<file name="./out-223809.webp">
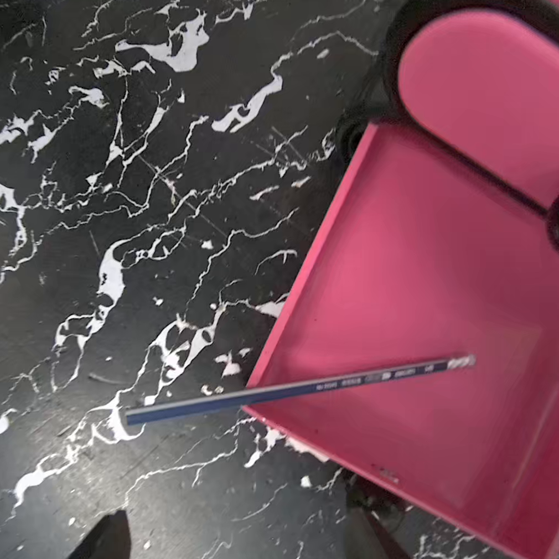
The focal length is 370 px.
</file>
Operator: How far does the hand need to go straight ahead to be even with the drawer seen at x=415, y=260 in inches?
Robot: 5.7
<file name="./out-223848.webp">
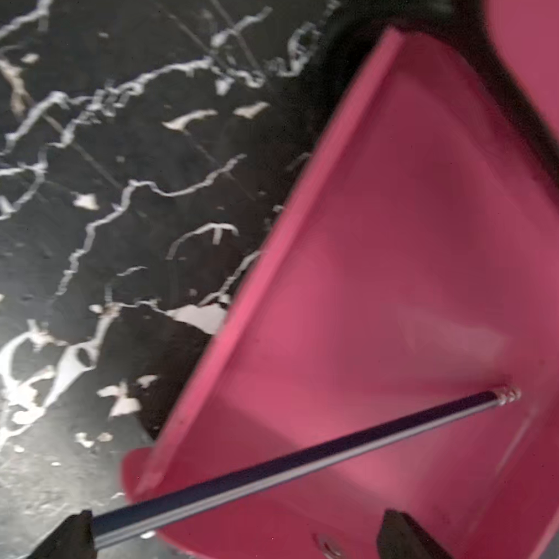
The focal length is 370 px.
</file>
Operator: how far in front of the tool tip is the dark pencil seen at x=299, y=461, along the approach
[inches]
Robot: 0.9
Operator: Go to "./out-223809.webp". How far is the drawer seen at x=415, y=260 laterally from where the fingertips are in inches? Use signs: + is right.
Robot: 3.9
